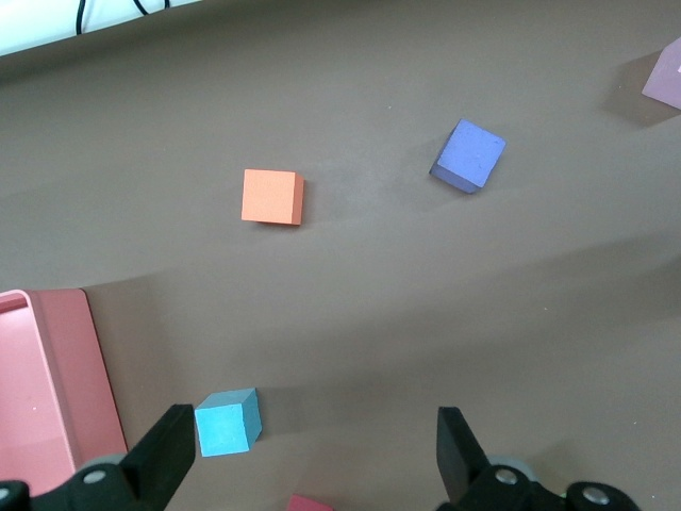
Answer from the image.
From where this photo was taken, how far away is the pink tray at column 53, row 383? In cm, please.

About 46.4 cm.

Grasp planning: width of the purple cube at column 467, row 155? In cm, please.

About 6.2 cm.

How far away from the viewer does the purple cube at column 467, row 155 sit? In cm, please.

About 46.4 cm.

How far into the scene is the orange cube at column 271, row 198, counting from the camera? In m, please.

About 0.479 m.

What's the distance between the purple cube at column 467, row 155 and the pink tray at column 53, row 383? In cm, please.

About 53.6 cm.

